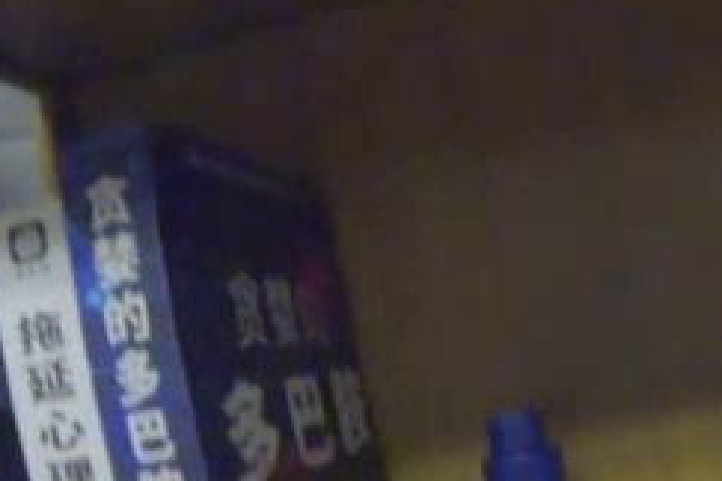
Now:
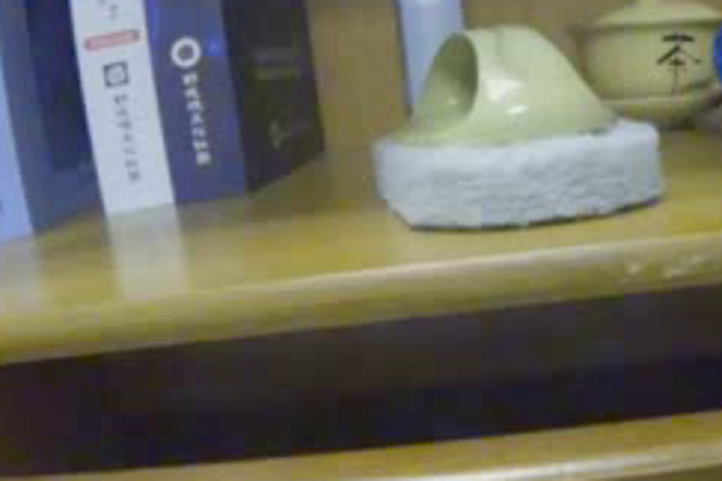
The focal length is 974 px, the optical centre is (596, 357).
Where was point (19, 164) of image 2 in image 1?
out of view
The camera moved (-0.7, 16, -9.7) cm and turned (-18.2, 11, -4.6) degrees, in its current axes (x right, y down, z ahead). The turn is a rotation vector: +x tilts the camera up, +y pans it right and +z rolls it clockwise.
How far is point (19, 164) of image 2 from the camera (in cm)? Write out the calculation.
In image 1: out of view, so can't triangulate
Estimated depth ≈ 35.1 cm
